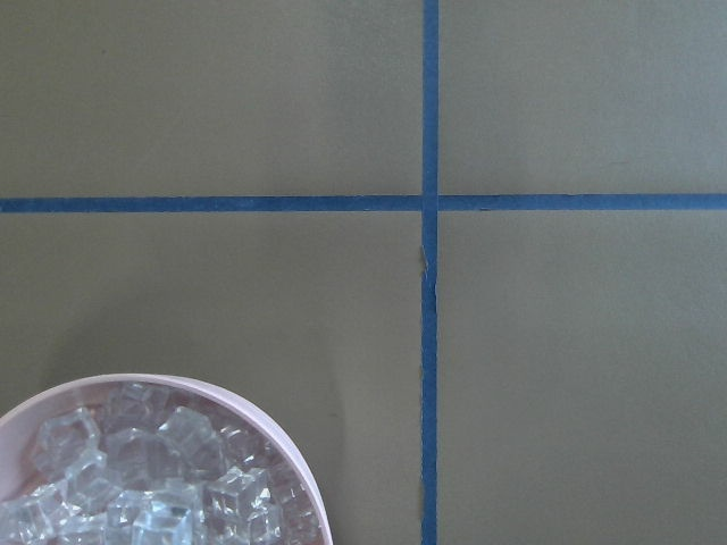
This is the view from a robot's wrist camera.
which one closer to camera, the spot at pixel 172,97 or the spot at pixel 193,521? spot at pixel 193,521
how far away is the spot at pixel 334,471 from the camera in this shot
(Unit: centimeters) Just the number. 34.5
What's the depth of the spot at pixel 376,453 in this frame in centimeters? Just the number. 34.4
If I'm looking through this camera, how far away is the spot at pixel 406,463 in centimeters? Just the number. 34.3
